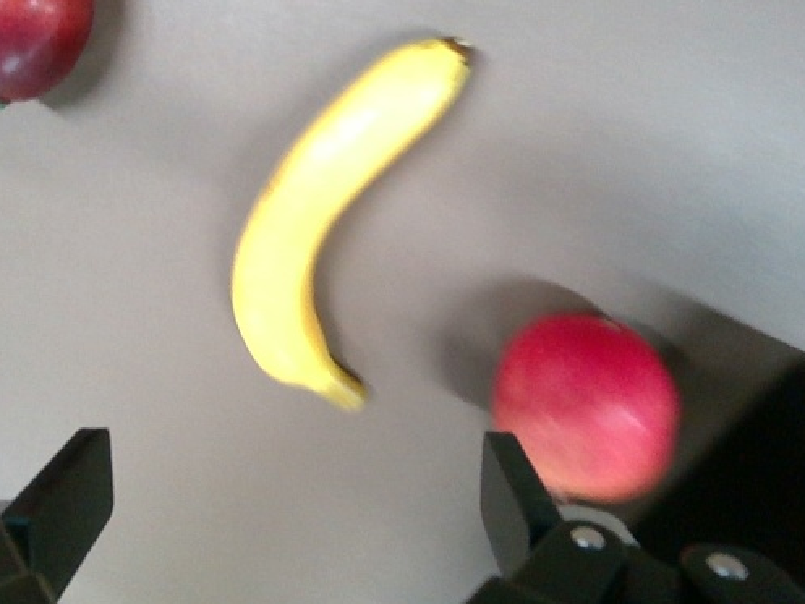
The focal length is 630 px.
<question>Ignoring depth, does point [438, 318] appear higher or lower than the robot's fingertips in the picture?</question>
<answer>Higher</answer>
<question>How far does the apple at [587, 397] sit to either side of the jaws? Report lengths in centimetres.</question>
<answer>10.9 cm right</answer>
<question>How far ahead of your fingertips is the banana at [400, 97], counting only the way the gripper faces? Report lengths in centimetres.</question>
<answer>About 10.8 cm</answer>
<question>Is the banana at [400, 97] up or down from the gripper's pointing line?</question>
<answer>Up</answer>
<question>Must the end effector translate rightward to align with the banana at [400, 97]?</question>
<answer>Yes</answer>
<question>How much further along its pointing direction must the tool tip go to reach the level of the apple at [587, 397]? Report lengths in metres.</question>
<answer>About 0.082 m</answer>
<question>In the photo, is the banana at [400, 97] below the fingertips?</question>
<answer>No</answer>
